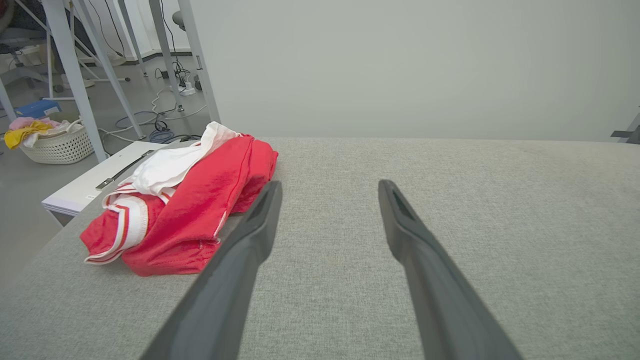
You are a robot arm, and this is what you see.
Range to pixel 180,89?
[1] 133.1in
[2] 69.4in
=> [2]
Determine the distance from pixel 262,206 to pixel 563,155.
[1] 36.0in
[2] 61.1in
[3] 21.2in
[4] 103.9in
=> [3]
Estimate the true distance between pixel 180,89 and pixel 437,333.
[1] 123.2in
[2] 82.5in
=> [2]
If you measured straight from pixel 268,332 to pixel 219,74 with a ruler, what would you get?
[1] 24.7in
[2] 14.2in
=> [1]
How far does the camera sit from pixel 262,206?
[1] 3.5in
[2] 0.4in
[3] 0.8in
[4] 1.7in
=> [1]
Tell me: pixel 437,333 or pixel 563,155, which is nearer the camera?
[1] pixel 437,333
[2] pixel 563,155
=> [1]
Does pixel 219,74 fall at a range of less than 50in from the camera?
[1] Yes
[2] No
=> [1]
